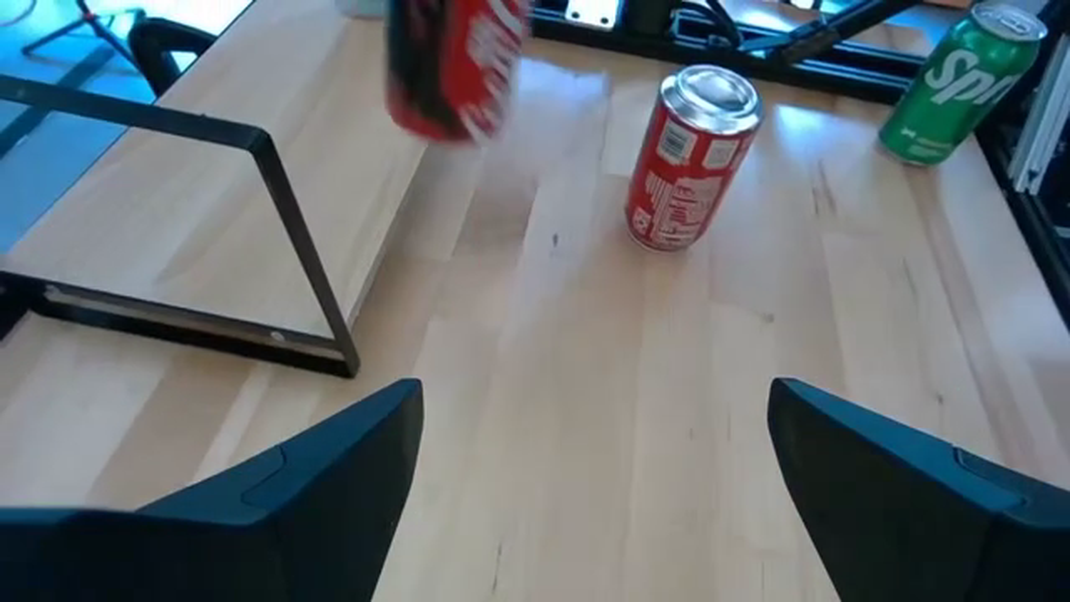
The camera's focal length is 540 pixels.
Do you know how wide the red Coca-Cola can at x=708, y=107 is? Answer: approximately 59 mm
What does the red Coca-Cola can at x=708, y=107 measure lengthwise? Answer: approximately 126 mm
what is distance between the red Coca-Cola can at x=708, y=107 and the green Sprite can at x=982, y=57 Answer: approximately 278 mm
The red Coca-Cola can at x=708, y=107 and the green Sprite can at x=982, y=57: which one is nearer to the camera? Answer: the red Coca-Cola can
